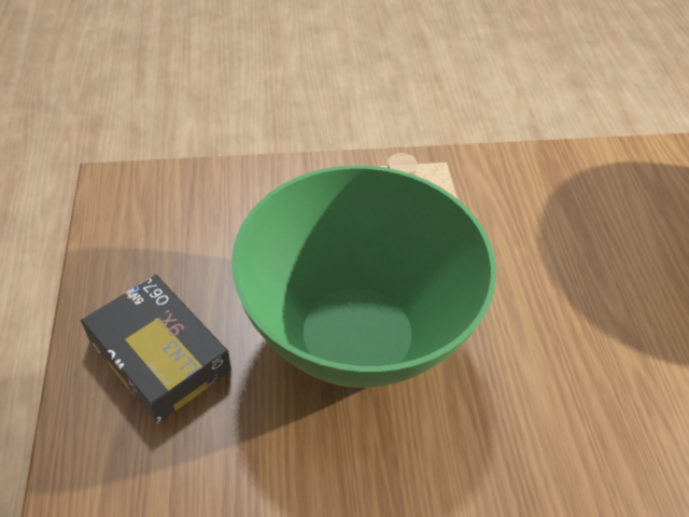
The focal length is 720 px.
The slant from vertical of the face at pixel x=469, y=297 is 22°.
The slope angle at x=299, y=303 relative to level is 56°.
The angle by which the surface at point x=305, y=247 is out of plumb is 29°.
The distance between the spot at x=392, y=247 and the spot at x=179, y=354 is 5.3 inches.
